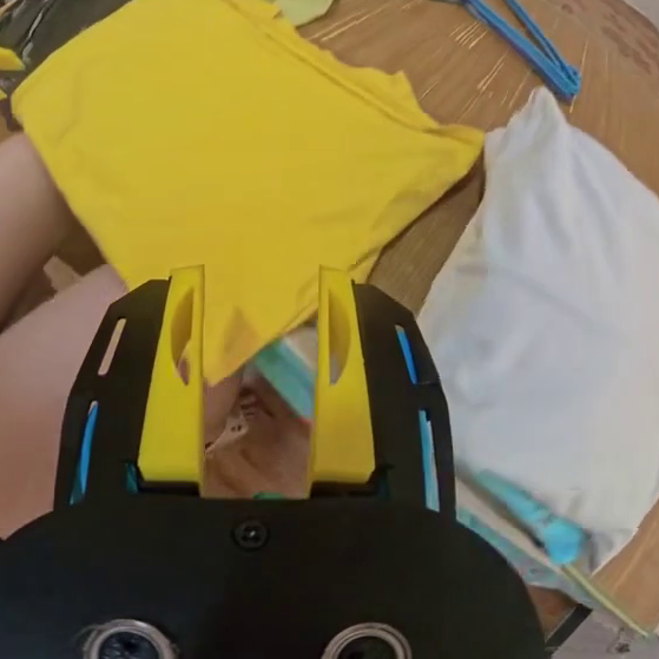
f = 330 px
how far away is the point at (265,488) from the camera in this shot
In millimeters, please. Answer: 760 millimeters.
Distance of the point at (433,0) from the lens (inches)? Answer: 15.3 inches or so.
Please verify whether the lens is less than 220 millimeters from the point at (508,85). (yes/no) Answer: no
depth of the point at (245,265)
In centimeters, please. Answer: It's 24.2 centimeters away.
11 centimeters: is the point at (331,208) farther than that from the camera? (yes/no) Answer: yes
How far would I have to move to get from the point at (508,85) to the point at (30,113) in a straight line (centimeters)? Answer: roughly 62.5 centimeters
